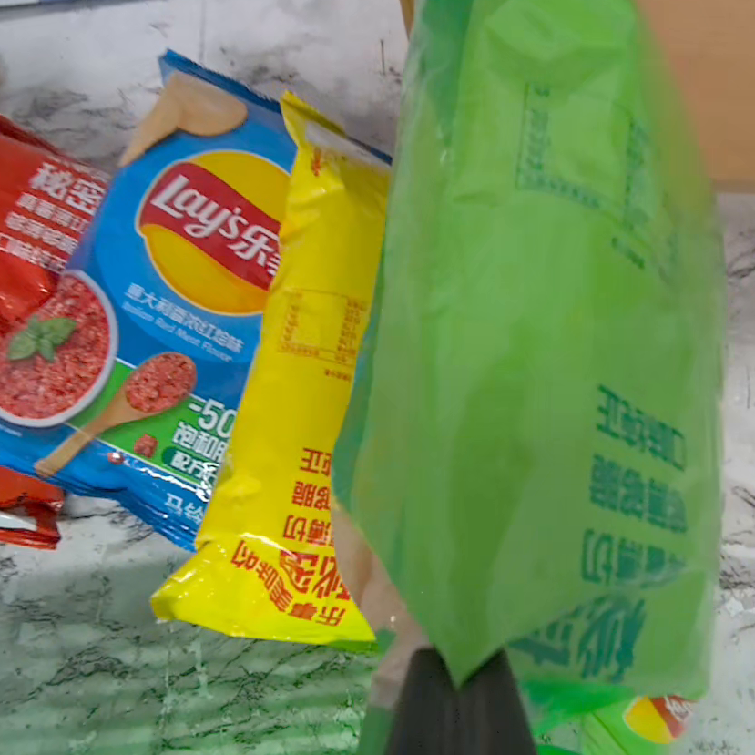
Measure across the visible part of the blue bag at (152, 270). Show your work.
True size ≈ 19.7 cm
Edges: (58, 483), (236, 83)
Size in pixels = √((236 − 58)² + (483 − 83)²) = 438 px
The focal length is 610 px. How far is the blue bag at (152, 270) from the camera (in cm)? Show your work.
Depth = focal length × true size / size in pixels = 610 × 19.7 / 438 = 27.4 cm
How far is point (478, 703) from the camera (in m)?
0.076
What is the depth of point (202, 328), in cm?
27.4
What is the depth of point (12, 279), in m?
0.289
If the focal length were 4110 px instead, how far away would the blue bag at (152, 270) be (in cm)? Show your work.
Depth = focal length × true size / size in pixels = 4110 × 19.7 / 438 = 184.9 cm
